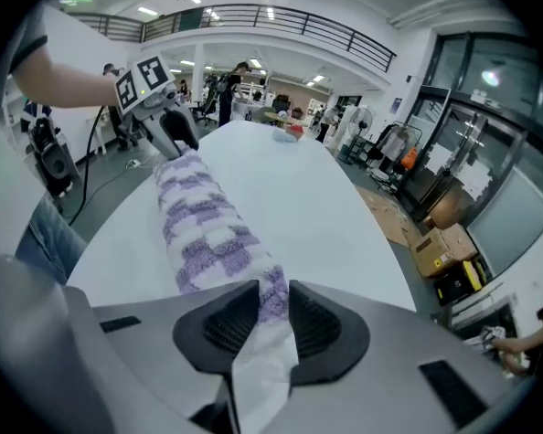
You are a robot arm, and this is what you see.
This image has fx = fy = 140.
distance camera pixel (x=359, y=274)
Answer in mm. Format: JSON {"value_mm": 229}
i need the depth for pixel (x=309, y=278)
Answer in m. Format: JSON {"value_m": 0.204}
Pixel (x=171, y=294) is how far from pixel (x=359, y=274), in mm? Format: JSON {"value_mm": 306}
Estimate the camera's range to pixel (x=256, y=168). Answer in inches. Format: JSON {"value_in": 15.3}
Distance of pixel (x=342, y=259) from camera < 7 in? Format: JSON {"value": false}
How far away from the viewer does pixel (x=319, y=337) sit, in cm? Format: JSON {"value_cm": 6.7}
